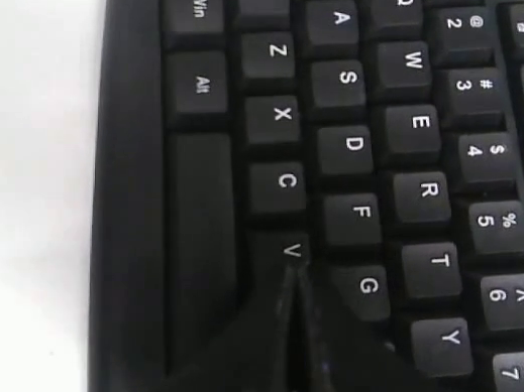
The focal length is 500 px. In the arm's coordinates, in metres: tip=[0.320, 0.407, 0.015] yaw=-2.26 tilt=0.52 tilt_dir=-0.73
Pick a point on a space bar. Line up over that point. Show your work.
Space bar: at (201, 229)
Spot straight below the gripper: (294, 326)
Gap right in the picture ≈ -0.025 m
Gap up in the picture ≈ 0.024 m
Picture right, in the arm's axes = (cos(yaw), sin(yaw)) = (cos(-2.26), sin(-2.26)) = (-0.636, -0.772)
Picture up, in the arm's axes = (-sin(yaw), cos(yaw)) = (0.772, -0.636)
Move = gap right × picture right + gap up × picture up = -0.025 × (-0.636, -0.772) + 0.024 × (0.772, -0.636) = (0.034, 0.004) m
Target = tip + move = (0.320, 0.407) + (0.034, 0.004) = (0.354, 0.411) m
Distance to move = √(0.034² + 0.004²) = 0.034 m
Lined up before moving (within 0.02 m)? 0.034 ≥ 0.02, so no
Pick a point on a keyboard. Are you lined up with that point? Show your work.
Keyboard: at (389, 130)
Spot straight below the gripper: (294, 326)
Gap right in the picture ≈ 0.025 m
Gap up in the picture ≈ 0.052 m
Picture right, in the arm's axes = (cos(yaw), sin(yaw)) = (cos(-2.26), sin(-2.26)) = (-0.636, -0.772)
Picture up, in the arm's axes = (-sin(yaw), cos(yaw)) = (0.772, -0.636)
Move = gap right × picture right + gap up × picture up = 0.025 × (-0.636, -0.772) + 0.052 × (0.772, -0.636) = (0.024, -0.052) m
Target = tip + move = (0.320, 0.407) + (0.024, -0.052) = (0.344, 0.355) m
Distance to move = √(0.024² + (-0.052)²) = 0.057 m
Lined up (within 0.02 m)? 0.057 ≥ 0.02, so no
